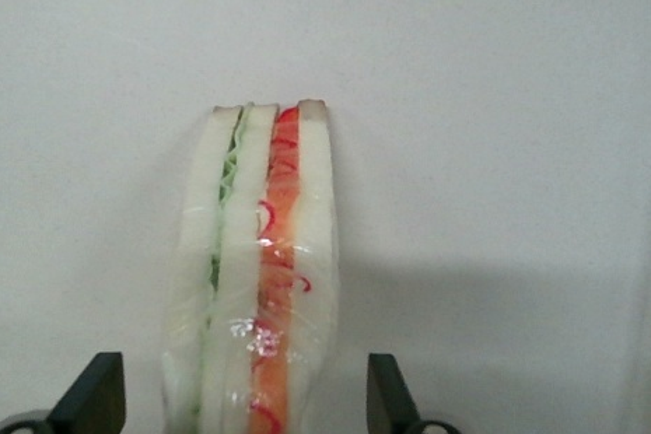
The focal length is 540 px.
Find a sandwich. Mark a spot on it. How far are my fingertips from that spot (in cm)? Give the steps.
Where the fingertips would meet: pixel (249, 371), depth ≈ 16.3 cm
Sandwich: pixel (251, 318), depth ≈ 15.0 cm
Ahead = object depth - fingertip depth = 15.0 - 16.3 = -1.3 cm
Right of the fingertips ≈ 0.2 cm
Down from the fingertips ≈ -1.9 cm
Total distance = √(ahead² + right² + down²) = √((-1.3)² + 0.2² + (-1.9)²) = 2.3 cm
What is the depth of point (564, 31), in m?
0.22
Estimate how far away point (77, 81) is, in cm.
22.3
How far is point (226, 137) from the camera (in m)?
0.19
